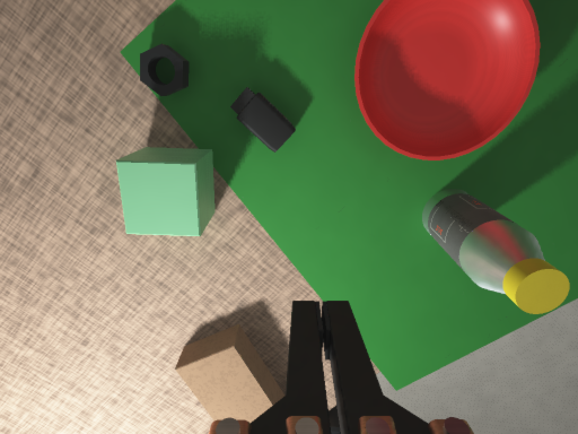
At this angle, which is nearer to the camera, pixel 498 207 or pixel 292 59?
pixel 292 59

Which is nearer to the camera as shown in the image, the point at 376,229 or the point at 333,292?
the point at 376,229

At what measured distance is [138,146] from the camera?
30.3cm

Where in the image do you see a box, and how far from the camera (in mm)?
(228, 375), 348 mm

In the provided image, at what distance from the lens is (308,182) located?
31.3cm

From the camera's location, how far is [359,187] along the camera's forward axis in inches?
12.36

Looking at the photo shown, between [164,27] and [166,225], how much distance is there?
0.496 feet

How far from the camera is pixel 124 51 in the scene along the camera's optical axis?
10.88 inches

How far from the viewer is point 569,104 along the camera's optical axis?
0.288m

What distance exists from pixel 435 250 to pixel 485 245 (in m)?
0.108

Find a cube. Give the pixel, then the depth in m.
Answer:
(167, 191), 0.257 m

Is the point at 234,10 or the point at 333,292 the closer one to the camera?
the point at 234,10

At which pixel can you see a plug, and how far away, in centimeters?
(263, 119), 27.7 centimeters

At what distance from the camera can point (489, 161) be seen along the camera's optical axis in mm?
305

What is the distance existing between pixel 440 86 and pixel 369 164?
0.266ft

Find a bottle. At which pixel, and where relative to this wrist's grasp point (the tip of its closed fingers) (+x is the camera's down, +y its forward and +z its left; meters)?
(495,251), offset (-0.010, 0.109, -0.120)

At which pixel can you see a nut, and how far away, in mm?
[151, 75], 272 mm

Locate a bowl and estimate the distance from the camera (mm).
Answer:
(445, 72), 277 mm

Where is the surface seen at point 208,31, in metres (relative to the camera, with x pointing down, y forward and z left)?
(-0.142, 0.271, 0.062)

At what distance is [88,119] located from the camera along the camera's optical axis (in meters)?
0.295

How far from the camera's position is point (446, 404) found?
127.1 centimetres

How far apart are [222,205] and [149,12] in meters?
0.160

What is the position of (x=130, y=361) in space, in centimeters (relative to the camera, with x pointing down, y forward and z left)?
(15.7, 38.5, 17.3)
